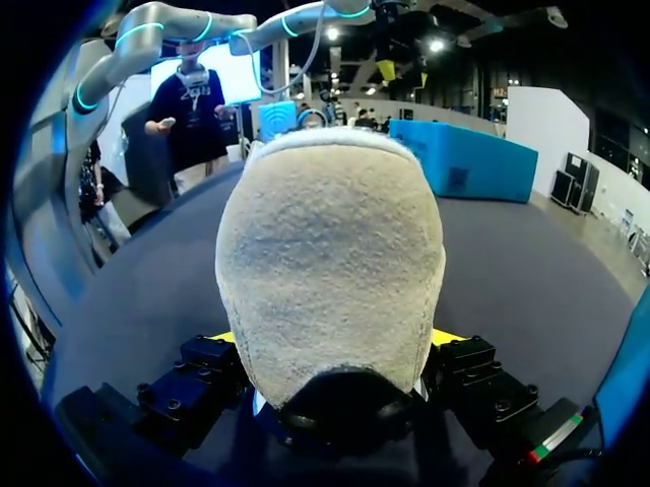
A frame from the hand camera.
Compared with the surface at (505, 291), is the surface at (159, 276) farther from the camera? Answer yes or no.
Yes

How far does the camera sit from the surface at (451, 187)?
Around 35.8 cm

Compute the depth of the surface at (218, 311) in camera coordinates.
Around 15.9 cm

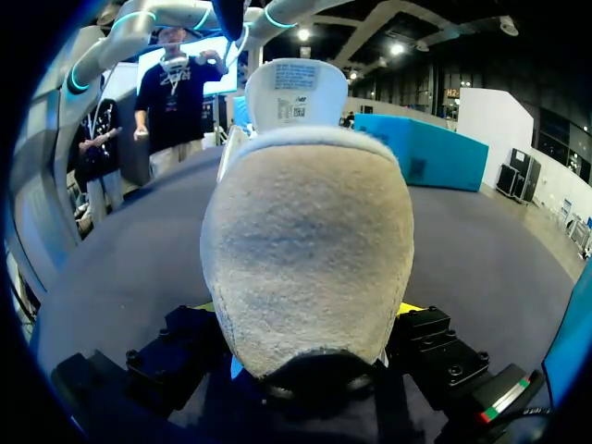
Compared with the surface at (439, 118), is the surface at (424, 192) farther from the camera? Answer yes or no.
No

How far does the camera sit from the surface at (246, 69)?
Around 390.0 cm

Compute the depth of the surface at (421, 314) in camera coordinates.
Around 7.2 cm

